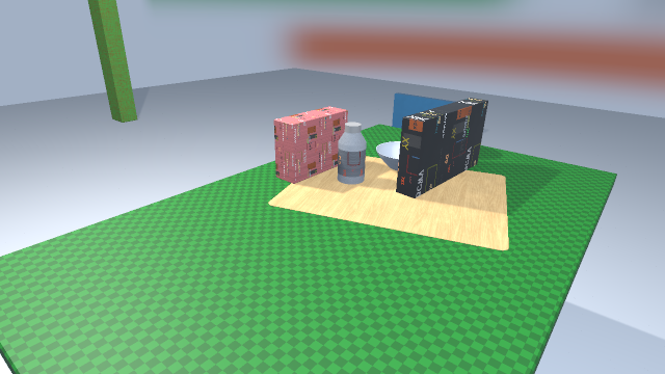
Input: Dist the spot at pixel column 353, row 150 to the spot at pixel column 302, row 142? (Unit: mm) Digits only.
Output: 95
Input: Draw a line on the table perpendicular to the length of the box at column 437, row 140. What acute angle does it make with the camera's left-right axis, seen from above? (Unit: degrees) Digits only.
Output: 43
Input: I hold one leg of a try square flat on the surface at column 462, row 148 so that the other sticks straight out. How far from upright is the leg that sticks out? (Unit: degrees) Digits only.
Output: 90
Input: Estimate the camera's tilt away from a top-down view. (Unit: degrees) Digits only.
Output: 66
